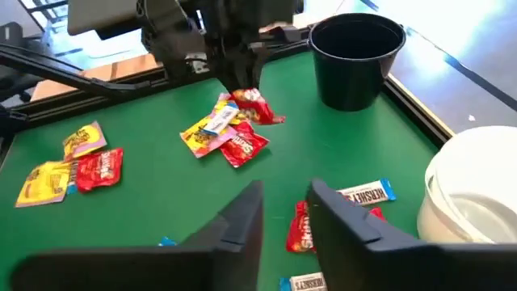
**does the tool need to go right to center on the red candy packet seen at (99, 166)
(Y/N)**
N

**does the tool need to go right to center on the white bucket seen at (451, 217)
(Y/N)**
Y

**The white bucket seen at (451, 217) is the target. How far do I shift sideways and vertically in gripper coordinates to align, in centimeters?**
right by 15.4 centimeters / down by 8.2 centimeters

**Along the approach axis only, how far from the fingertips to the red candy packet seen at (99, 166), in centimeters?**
30.8 centimeters

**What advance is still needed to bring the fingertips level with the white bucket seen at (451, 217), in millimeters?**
96 millimeters

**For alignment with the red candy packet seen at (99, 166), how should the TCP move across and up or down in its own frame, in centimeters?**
left by 29.0 centimeters / down by 13.2 centimeters

